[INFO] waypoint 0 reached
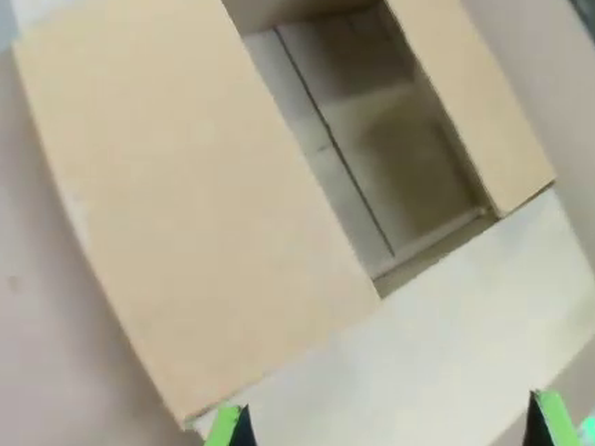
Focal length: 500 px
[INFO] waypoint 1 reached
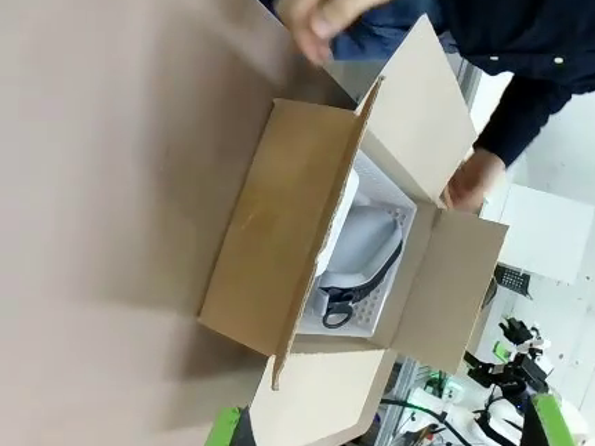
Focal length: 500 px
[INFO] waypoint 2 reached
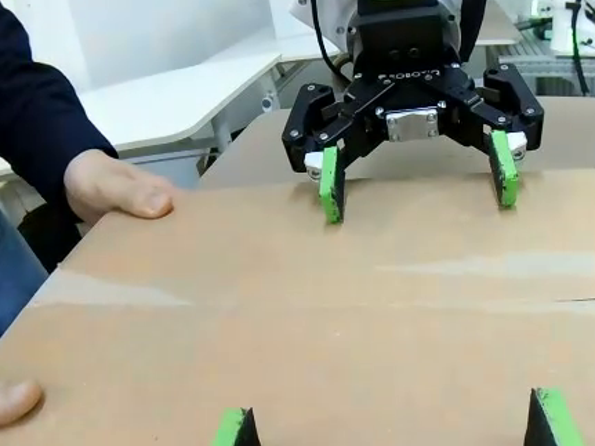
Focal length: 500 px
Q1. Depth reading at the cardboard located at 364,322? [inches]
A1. 7.8 inches

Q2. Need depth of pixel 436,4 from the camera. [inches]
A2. 11.1 inches

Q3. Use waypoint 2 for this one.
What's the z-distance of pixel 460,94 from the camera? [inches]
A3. 10.8 inches

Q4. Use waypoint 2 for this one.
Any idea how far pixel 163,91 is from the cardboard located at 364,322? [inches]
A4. 43.1 inches

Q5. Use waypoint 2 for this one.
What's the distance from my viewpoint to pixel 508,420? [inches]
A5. 5.7 inches

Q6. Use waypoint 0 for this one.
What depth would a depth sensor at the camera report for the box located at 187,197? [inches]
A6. 10.2 inches

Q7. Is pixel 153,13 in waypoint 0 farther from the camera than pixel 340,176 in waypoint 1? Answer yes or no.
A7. no

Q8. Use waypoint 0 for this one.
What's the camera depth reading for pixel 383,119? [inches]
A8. 18.1 inches

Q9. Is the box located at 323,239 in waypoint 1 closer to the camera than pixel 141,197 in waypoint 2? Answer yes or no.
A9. no

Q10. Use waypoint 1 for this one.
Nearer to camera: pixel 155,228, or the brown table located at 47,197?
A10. the brown table located at 47,197

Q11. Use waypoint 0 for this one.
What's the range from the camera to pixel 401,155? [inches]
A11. 18.0 inches

